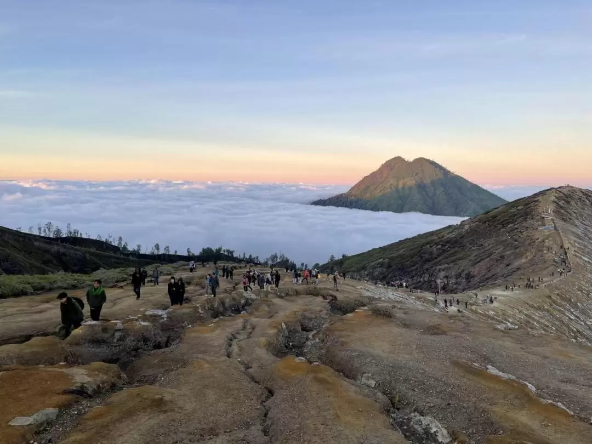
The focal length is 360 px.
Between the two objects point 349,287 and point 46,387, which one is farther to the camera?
point 349,287

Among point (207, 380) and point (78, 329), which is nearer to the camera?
point (207, 380)

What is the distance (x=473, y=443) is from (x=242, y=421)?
8766mm

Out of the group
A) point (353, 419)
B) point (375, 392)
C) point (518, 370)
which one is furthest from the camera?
point (518, 370)

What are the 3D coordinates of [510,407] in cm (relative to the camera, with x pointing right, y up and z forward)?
(931, -807, 1571)

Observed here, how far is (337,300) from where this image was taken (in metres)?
38.2

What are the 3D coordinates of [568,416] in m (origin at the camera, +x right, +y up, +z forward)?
(11.35, -8.11, 15.07)

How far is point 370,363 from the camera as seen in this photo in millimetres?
20188

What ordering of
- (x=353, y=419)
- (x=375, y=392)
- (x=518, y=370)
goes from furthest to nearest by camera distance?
(x=518, y=370) → (x=375, y=392) → (x=353, y=419)

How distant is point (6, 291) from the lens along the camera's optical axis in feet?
134

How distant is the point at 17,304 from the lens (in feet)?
109

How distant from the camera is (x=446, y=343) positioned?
24.1 m

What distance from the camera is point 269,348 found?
22.9 m

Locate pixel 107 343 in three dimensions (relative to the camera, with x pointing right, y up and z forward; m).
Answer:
(-11.25, -7.25, 21.58)

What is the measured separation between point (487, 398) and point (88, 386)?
1762 cm

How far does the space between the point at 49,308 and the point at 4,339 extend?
10674 mm

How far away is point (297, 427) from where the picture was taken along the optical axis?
13516mm

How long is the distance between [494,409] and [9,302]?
40859 millimetres

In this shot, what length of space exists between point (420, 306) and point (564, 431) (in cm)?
3330

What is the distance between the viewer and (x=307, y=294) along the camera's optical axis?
138 feet

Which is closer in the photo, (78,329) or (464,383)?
(464,383)

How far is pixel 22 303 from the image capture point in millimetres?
33844

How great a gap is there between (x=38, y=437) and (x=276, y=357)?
38.8 feet
